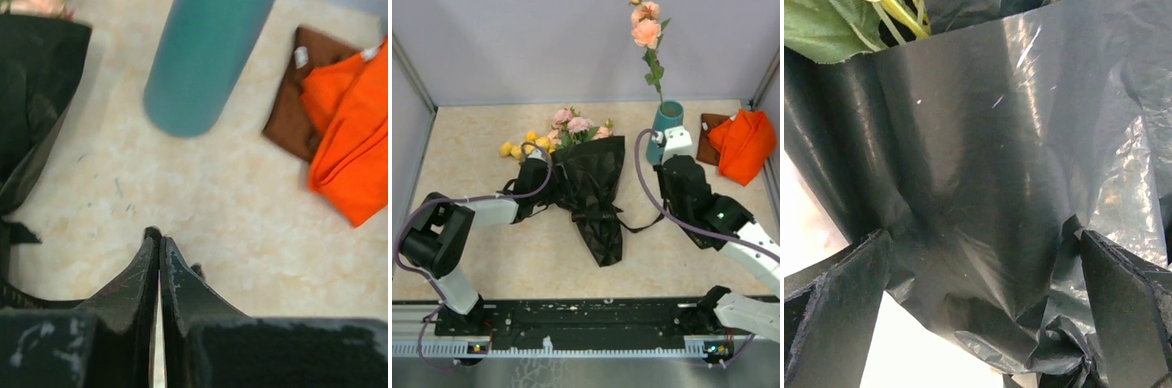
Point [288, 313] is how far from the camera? 41.5 centimeters
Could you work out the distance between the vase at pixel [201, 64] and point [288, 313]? 29.4 centimeters
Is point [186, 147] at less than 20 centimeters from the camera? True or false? false
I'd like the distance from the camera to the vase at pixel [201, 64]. 31.8 centimeters
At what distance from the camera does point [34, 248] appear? 36.1 centimeters
